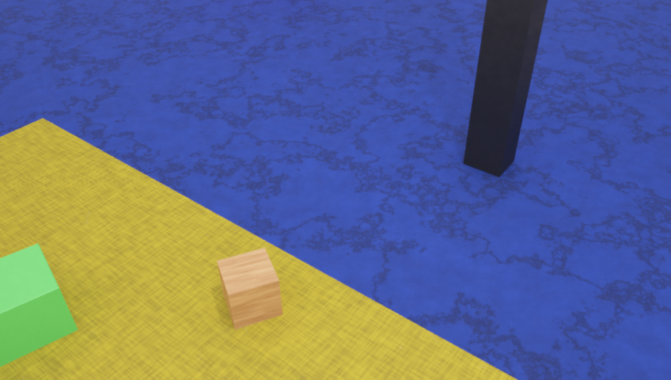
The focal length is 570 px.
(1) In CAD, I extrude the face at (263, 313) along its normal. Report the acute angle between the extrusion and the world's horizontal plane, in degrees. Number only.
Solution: 0
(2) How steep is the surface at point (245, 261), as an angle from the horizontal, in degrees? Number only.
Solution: 0
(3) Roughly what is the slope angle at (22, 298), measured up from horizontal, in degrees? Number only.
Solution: 1
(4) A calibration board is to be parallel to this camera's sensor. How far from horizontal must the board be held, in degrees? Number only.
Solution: 53
